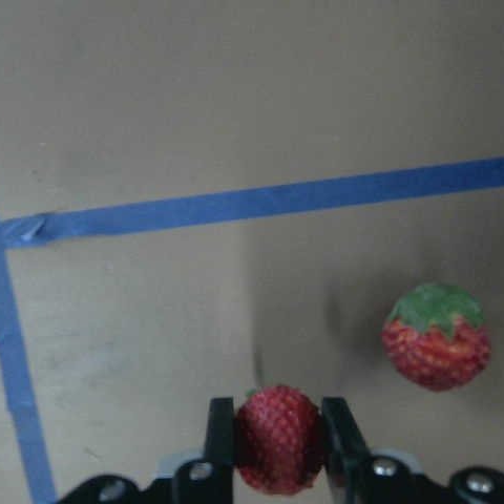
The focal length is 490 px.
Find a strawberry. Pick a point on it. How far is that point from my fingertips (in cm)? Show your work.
Where the fingertips would meet: pixel (278, 429), depth ≈ 16.0 cm
Strawberry: pixel (434, 333), depth ≈ 14.6 cm
Forward = object depth − fingertip depth = 14.6 − 16.0 = -1.4 cm
Right of the fingertips ≈ 4.6 cm
Down from the fingertips ≈ -3.4 cm
Straight-line distance = √(forward² + right² + down²) = √((-1.4)² + 4.6² + (-3.4)²) = 5.9 cm
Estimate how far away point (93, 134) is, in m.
0.16
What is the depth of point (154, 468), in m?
0.18
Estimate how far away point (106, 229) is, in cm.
16.6
